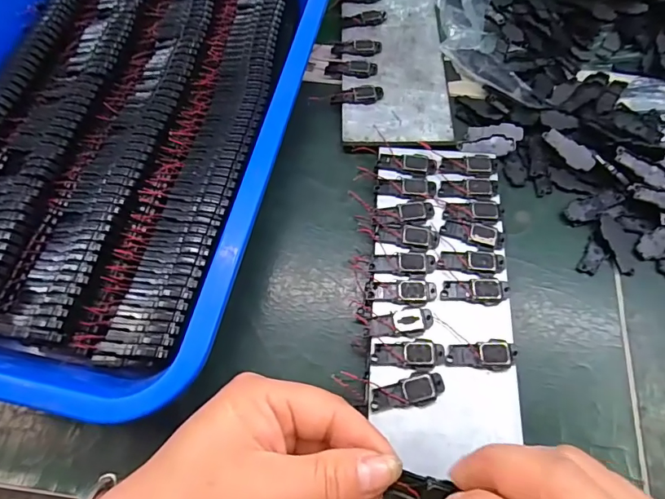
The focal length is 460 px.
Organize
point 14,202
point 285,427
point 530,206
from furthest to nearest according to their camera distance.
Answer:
point 530,206, point 14,202, point 285,427

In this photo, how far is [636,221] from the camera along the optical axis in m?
0.298

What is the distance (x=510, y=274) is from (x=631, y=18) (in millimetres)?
265

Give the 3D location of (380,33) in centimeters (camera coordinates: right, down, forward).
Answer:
(3.9, -17.7, 36.8)

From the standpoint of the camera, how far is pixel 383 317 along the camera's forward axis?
0.259m

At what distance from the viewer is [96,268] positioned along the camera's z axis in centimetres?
26.4

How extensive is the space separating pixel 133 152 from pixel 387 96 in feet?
0.596

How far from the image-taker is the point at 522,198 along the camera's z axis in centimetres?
30.9

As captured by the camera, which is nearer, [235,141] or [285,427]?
[285,427]

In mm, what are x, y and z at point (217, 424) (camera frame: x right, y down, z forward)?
(-45, 69, 185)

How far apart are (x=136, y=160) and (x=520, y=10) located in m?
0.323

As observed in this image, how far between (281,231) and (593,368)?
205 mm

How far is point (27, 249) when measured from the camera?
282 millimetres

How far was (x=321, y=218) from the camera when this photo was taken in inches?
12.16

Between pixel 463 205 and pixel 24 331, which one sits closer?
pixel 24 331

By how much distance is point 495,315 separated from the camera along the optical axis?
0.261 meters

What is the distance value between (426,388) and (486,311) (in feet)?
0.192

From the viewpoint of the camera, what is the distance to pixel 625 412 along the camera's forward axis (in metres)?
0.253

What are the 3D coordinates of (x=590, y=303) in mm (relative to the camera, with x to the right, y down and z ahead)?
(159, 33, 279)

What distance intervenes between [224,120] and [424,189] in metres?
0.139

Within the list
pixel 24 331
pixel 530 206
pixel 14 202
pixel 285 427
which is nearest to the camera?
pixel 285 427

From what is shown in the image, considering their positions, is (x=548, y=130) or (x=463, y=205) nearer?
(x=463, y=205)

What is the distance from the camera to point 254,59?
321 millimetres
